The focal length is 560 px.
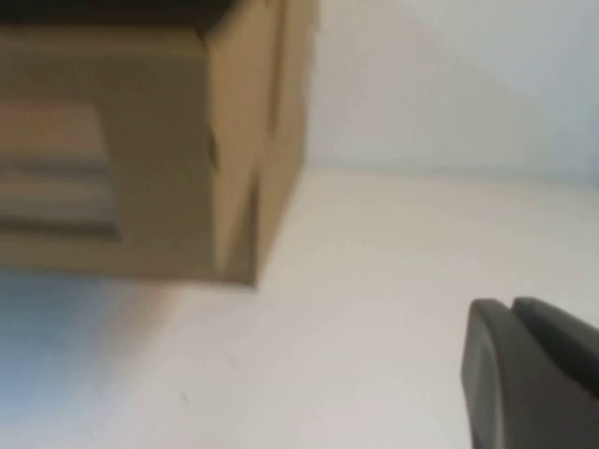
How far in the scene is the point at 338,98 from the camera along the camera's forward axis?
722 mm

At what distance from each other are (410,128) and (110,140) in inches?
21.39

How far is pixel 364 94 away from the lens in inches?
28.14

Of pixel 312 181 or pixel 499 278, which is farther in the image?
pixel 312 181

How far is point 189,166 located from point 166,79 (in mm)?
39

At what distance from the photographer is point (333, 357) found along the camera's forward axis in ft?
1.307

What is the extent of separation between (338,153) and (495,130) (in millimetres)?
198

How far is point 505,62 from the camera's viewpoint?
2.186 ft

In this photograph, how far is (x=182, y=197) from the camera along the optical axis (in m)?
0.255

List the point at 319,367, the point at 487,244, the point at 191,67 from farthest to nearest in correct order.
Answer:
the point at 487,244
the point at 319,367
the point at 191,67

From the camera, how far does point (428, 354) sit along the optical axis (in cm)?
40.3

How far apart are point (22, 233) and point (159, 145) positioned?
9.2cm

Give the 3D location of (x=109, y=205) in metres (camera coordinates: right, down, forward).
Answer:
(-0.086, -0.012, 0.267)

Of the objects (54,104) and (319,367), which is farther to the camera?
(319,367)

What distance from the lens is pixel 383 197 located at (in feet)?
2.174

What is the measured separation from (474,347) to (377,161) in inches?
25.79

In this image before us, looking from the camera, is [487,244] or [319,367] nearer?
[319,367]

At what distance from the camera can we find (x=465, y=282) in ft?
1.628

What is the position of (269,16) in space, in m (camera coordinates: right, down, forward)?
(-0.014, -0.131, 0.345)

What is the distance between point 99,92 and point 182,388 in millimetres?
211

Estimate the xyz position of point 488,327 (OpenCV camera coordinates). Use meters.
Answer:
(0.035, 0.017, 0.102)

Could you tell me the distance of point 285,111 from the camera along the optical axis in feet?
1.627

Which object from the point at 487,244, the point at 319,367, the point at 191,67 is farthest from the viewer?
the point at 487,244
